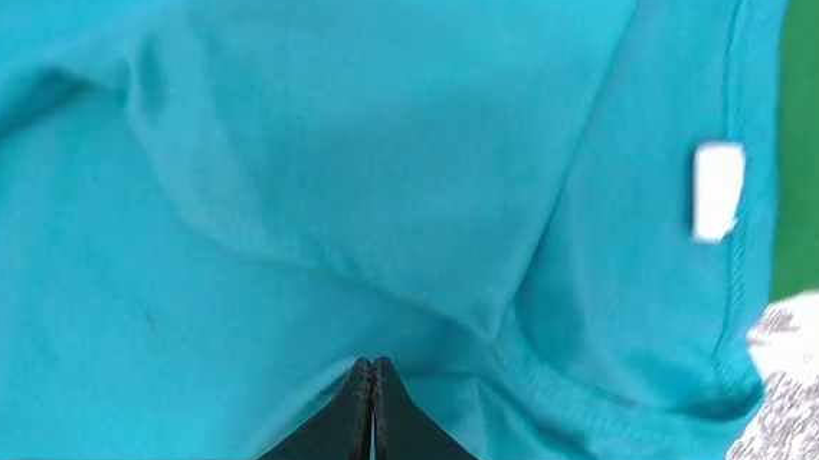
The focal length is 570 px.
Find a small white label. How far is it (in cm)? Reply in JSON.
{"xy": [717, 161], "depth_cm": 15.8}
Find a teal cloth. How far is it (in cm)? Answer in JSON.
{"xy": [219, 176], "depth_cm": 18.3}
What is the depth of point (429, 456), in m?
0.083
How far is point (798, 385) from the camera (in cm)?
20.6
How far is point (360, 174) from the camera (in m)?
0.182
